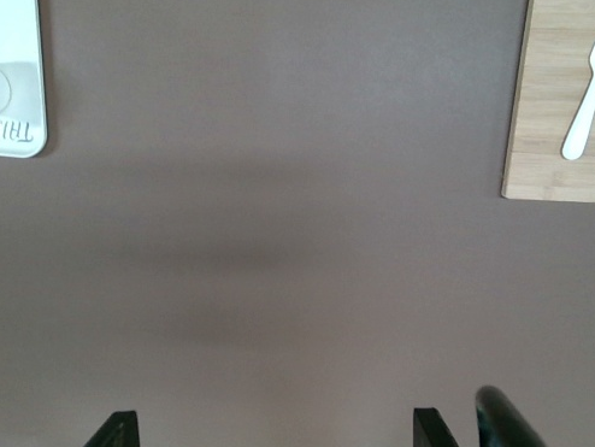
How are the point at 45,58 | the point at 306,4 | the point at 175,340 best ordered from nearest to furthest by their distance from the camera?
the point at 306,4, the point at 45,58, the point at 175,340

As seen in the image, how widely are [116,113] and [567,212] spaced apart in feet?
1.853

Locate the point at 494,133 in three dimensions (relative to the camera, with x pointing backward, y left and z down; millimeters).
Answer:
(-547, -232, -106)

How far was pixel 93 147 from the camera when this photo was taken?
1.939ft

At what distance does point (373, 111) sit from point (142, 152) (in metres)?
0.288

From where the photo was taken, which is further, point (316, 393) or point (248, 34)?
point (316, 393)

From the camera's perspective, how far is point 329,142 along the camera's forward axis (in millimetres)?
567

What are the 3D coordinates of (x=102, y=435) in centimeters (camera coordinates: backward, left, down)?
(-12.8, 5.5, 6.0)

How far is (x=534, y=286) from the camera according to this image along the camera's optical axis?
1.919 ft

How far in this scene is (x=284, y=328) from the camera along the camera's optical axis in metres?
0.627

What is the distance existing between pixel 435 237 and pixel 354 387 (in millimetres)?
237

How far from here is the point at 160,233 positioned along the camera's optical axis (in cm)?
61.0

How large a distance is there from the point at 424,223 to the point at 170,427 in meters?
0.471

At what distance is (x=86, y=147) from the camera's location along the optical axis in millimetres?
592

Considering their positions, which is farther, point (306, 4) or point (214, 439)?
point (214, 439)

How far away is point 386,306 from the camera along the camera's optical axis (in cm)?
60.8

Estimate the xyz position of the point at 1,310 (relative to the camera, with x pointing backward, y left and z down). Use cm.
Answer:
(-65.6, 41.8, 12.3)

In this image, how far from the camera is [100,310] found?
2.111 feet

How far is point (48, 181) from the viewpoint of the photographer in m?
0.606

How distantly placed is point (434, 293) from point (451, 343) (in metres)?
0.077

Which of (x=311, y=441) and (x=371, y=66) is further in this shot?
(x=311, y=441)

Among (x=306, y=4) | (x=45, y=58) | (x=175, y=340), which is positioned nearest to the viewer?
(x=306, y=4)

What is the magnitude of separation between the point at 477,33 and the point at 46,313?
662 mm
